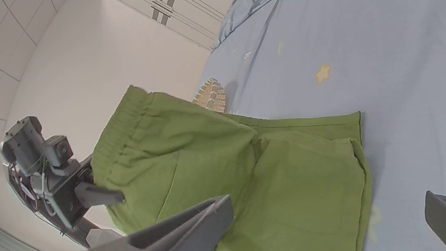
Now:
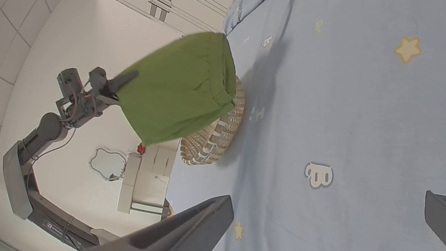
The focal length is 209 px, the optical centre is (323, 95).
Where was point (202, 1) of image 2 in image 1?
[201, 7]
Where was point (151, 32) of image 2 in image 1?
[153, 33]
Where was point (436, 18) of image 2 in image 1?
[344, 50]
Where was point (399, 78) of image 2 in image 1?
[312, 95]
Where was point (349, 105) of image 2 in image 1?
[284, 112]
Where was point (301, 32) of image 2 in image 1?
[268, 51]
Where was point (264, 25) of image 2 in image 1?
[247, 40]
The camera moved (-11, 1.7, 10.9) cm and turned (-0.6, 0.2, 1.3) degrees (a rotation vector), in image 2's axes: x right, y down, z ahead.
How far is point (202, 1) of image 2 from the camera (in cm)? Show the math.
Same point in image 1: (201, 7)
Lens distortion: too large to triangulate
Estimated depth ≈ 158.5 cm
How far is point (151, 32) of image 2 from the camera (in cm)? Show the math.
Same point in image 1: (153, 33)
Lens distortion: too large to triangulate
Estimated depth ≈ 193.6 cm
